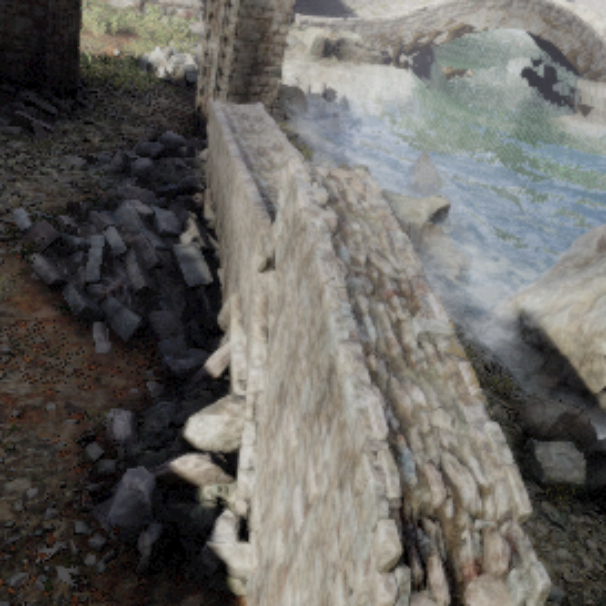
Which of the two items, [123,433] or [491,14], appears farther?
[491,14]

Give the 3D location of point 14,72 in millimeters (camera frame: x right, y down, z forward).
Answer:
(-5764, -4739, 14731)

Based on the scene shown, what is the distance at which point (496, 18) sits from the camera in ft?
94.5

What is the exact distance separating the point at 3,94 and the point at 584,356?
11.9 metres

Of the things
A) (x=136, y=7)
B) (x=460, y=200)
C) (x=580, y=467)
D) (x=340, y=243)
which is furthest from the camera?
(x=136, y=7)

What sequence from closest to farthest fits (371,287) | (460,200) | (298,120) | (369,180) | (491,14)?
(371,287), (369,180), (460,200), (298,120), (491,14)

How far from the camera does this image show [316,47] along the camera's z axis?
25.8 m

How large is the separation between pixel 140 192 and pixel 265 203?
4910 mm

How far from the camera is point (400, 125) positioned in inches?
996

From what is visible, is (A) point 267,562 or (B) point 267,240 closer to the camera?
(A) point 267,562

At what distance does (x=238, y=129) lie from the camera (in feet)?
36.4

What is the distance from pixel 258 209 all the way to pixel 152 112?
10248 mm

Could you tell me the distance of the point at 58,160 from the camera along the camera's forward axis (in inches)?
520

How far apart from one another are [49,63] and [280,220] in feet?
32.8

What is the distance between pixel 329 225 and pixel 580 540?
5.25 meters

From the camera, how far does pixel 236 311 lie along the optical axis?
8.25 m

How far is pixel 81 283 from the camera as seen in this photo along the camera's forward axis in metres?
9.89

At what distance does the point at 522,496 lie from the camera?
874 centimetres

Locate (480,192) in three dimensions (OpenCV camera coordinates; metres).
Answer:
(5.49, -3.42, 21.18)

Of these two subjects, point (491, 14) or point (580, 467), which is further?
point (491, 14)

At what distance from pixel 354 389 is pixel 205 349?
210 inches

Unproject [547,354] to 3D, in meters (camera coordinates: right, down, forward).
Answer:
(4.22, 0.85, 12.12)

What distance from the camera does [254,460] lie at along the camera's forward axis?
263 inches
